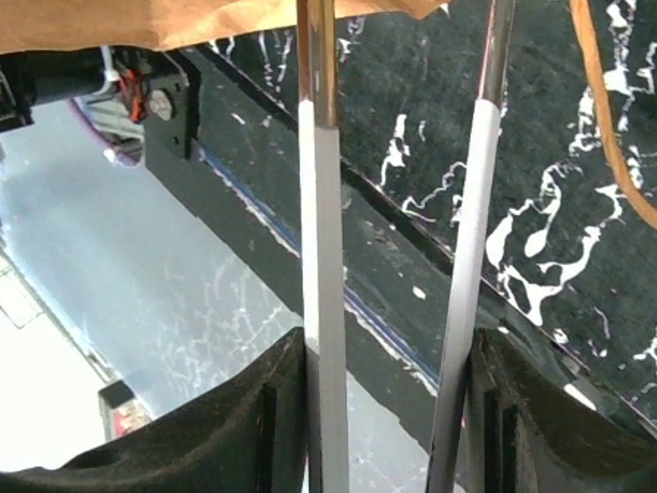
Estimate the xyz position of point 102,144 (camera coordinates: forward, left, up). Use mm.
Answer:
(541, 176, 80)

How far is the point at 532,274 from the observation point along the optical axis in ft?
0.847

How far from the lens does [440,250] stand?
30.0 centimetres

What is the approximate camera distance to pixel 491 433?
91mm

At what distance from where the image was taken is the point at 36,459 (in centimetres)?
227.8

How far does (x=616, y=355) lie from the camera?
240mm

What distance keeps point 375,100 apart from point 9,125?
0.232 meters

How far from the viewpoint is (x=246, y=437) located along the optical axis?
8.5cm

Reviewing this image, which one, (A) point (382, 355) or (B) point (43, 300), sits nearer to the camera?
(A) point (382, 355)

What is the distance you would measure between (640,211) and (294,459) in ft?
0.485

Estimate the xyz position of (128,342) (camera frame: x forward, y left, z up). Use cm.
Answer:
(71.4, 20.8, -10.2)

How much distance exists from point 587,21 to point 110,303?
0.612m

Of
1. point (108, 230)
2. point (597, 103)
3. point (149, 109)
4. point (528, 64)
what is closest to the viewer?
point (597, 103)

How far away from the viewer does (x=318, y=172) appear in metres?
0.132

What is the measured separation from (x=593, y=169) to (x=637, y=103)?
29 mm

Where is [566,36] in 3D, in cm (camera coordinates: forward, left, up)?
(20.8, -8.1, 7.2)

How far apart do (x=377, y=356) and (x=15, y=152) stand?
0.533 m

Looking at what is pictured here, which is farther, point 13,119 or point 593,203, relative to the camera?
point 13,119

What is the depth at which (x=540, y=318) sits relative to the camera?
26.4 cm

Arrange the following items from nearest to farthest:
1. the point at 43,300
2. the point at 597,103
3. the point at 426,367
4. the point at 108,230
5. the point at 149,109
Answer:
the point at 597,103, the point at 426,367, the point at 149,109, the point at 108,230, the point at 43,300

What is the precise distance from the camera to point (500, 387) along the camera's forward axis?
0.098m

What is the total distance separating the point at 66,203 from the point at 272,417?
63.7cm
